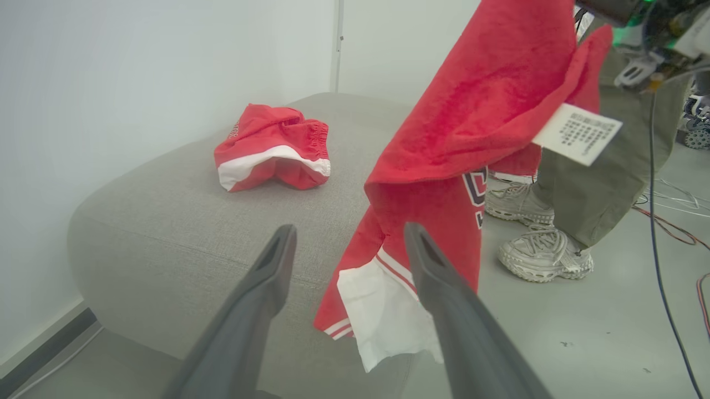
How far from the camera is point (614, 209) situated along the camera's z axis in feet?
2.002

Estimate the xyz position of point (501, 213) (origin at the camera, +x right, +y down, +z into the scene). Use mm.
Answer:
(566, 7, 1053)

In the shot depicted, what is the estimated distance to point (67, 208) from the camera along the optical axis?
47.2 centimetres

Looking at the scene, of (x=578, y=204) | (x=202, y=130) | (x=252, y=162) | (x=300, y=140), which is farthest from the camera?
(x=202, y=130)

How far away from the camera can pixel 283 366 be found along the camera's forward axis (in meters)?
0.340

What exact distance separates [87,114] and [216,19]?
1.375ft

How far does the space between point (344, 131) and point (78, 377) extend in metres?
0.723

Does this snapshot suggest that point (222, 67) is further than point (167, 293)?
Yes

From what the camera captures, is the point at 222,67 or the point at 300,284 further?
the point at 222,67

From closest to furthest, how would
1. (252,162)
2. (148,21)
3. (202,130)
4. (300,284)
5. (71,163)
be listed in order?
(300,284) < (252,162) < (71,163) < (148,21) < (202,130)

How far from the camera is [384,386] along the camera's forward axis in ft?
1.095

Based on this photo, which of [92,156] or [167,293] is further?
[92,156]

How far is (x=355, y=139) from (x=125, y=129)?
48.6 centimetres

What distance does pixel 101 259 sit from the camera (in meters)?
0.349

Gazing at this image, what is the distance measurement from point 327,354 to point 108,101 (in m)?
0.617

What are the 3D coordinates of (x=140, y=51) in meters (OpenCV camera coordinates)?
(-0.448, -0.331, 0.527)

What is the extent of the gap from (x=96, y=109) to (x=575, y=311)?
1.185 meters

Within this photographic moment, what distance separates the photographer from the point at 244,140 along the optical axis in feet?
1.202

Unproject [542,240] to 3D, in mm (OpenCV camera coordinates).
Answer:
(541, 85, 778)

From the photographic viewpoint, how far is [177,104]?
2.130ft

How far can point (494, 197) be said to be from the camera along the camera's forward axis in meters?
1.064

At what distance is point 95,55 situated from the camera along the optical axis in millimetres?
451

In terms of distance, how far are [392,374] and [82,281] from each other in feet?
1.544
